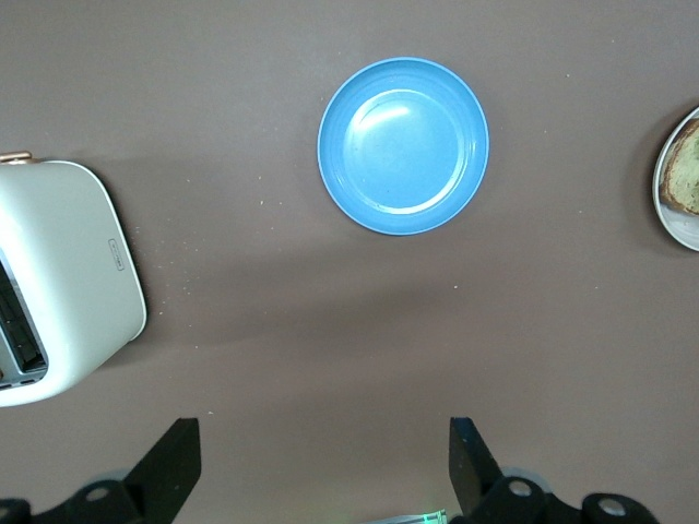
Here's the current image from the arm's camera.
Looking at pixel (x=55, y=93) and pixel (x=42, y=408), the camera sits closer to pixel (x=55, y=93).
